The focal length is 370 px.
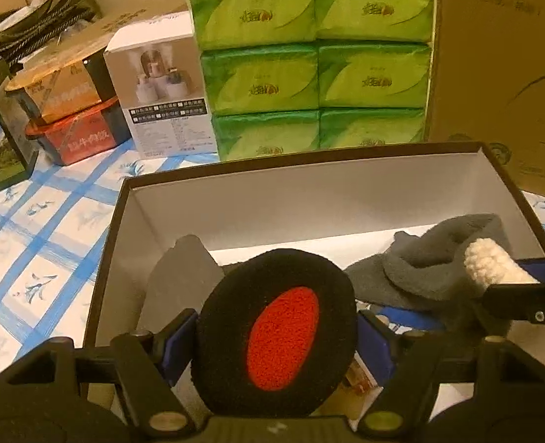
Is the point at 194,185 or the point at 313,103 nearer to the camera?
the point at 194,185

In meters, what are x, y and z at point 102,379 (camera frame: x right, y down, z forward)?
(-0.047, 0.043, 0.087)

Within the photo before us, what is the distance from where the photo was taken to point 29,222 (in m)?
0.466

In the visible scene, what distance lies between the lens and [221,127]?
0.440m

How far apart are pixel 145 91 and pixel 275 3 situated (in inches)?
8.20

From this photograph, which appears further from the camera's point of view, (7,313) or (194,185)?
(7,313)

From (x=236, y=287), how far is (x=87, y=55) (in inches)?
18.22

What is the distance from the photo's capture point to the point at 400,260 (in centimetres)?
31.0

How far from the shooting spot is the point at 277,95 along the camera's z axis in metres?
0.410

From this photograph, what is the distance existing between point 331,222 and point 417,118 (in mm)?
179

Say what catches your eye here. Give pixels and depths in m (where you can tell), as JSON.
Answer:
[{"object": "open box", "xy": [125, 229], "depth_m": 0.298}, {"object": "grey cloth", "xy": [429, 265]}]

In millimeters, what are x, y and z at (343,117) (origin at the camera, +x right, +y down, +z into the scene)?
(86, -125, 425)

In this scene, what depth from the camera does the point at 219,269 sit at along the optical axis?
0.988 ft

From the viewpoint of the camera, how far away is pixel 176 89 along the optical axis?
1.443ft

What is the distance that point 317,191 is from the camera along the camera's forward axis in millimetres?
339

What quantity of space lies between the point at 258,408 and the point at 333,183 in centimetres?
24.0

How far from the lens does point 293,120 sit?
0.431m

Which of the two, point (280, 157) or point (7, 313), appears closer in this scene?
point (280, 157)
